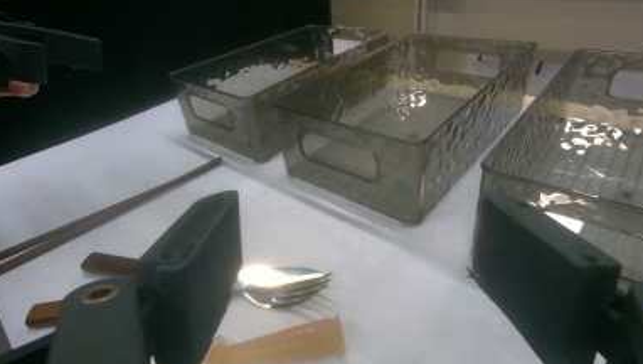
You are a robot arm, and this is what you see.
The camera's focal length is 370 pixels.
Let me know the depth of pixel (31, 58). Roughly is fine. Tell me briefly.
=> The z-distance from the camera to pixel (31, 58) is 0.22 m.
the depth at pixel (505, 176)? Roughly is fine. Tell me briefly.
=> The camera is separated from pixel (505, 176) by 0.21 m.
Which of pixel (554, 179) and pixel (396, 337) is the camera farther from? Tell me briefly.
=> Between pixel (554, 179) and pixel (396, 337), the more distant from the lens is pixel (554, 179).
